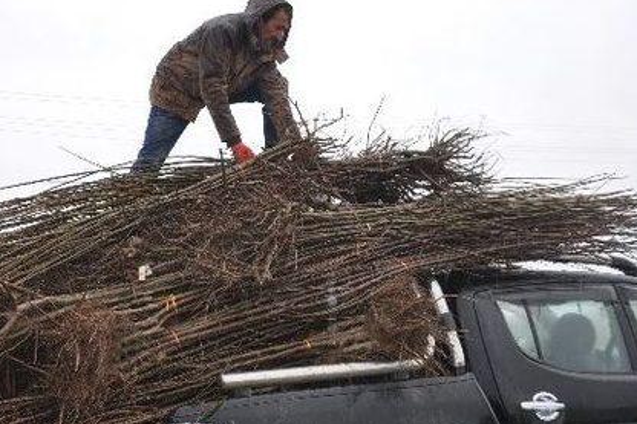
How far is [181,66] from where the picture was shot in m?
5.54

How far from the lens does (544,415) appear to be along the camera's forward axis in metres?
3.91

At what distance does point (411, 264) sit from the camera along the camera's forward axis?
13.3 ft

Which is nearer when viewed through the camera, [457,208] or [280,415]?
[280,415]

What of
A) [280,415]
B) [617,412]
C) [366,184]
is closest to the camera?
[280,415]

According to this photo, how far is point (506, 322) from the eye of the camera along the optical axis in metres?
4.10

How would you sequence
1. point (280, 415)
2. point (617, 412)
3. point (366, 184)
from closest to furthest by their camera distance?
point (280, 415) < point (617, 412) < point (366, 184)

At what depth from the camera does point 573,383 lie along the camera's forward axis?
403cm

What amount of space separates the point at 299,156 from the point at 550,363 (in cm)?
166

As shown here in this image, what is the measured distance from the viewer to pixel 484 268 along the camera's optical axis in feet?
14.1

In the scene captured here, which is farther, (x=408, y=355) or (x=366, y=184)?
(x=366, y=184)

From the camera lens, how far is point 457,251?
166 inches

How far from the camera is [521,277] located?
14.2 feet

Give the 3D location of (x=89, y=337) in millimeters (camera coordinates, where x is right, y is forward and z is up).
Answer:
(-865, 3235, -474)

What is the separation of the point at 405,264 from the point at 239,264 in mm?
777

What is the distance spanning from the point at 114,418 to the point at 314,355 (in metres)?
0.87

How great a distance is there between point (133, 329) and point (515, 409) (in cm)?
171

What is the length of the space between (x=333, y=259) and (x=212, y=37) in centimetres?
194

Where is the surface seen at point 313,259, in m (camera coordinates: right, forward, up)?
(-0.03, 4.10, -0.22)

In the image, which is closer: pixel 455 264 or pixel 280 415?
pixel 280 415

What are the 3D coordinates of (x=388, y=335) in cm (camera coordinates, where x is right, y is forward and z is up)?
(29, 361, -51)

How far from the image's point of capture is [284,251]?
4.02 meters

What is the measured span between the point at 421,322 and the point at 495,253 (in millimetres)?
784
